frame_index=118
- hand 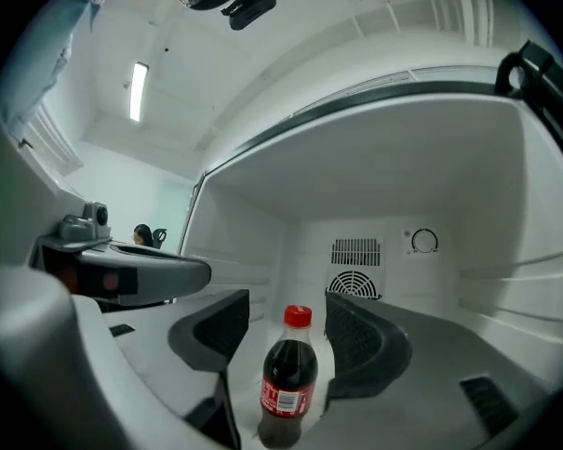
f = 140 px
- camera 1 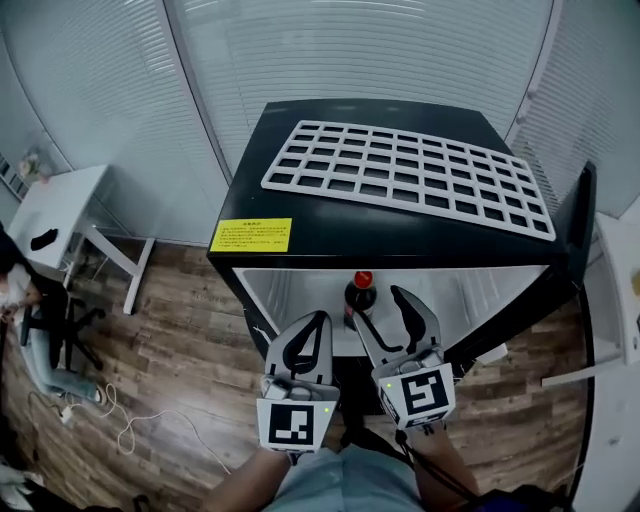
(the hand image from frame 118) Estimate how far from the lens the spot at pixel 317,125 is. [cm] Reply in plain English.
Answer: I'd say 9 cm.
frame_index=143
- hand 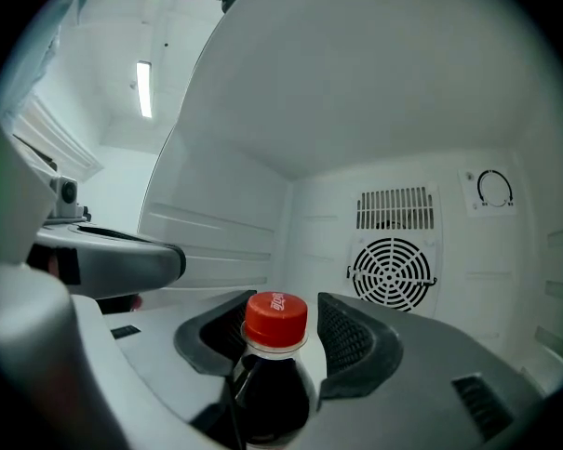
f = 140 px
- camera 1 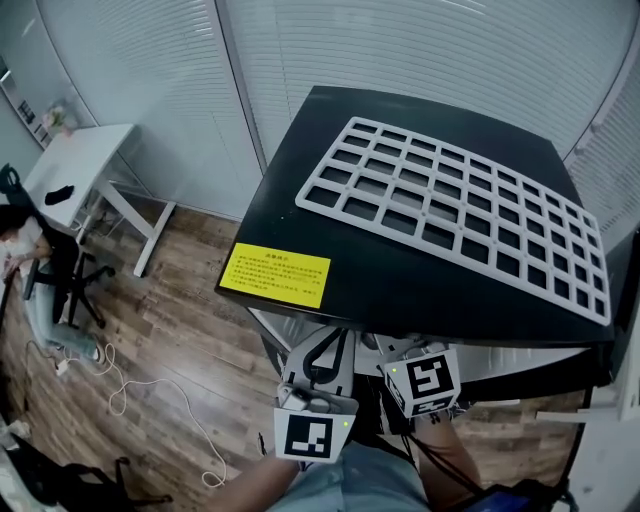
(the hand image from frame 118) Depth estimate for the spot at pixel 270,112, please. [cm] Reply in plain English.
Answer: Estimated at 149 cm.
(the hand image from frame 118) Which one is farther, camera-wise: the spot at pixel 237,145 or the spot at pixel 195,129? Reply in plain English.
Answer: The spot at pixel 195,129 is further away.
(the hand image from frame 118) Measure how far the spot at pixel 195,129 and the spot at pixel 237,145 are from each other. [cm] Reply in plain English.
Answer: roughly 176 cm
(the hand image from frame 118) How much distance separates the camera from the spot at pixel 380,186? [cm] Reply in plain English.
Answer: Roughly 14 cm from the viewpoint.
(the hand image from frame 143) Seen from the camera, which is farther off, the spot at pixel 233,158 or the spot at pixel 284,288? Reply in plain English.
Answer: Farther: the spot at pixel 284,288
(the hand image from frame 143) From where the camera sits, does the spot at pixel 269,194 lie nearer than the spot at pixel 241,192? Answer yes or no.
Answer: no
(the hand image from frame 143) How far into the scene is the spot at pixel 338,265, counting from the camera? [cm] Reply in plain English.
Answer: It's roughly 19 cm from the lens.
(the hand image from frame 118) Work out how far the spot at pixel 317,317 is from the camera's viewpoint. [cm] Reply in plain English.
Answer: Roughly 25 cm.
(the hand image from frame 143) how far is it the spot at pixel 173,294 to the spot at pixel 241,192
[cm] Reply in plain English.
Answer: Best guess: 17 cm.
